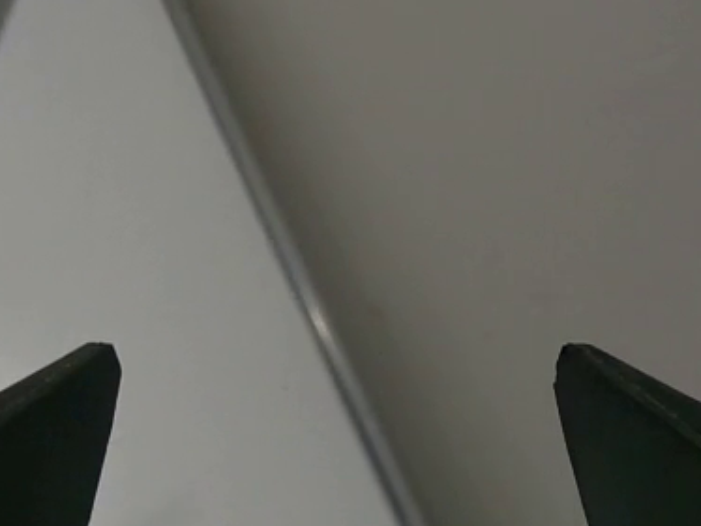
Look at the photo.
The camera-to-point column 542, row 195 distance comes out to 35.4 cm.
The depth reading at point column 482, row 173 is 37.2 cm.
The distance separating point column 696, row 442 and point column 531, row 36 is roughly 27.8 cm.
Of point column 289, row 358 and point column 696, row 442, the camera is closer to point column 696, row 442.
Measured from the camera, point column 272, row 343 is 38.8 cm away.
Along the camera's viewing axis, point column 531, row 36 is 33.6 cm out.
